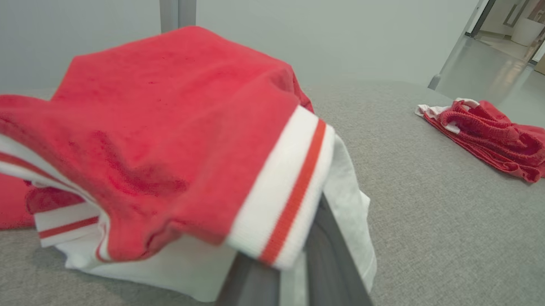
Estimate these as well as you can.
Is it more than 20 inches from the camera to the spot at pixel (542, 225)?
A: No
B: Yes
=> A
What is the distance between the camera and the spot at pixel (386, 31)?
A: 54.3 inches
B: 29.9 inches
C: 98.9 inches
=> B
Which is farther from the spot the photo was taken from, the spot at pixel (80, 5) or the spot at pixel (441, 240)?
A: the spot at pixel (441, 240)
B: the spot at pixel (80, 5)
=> B
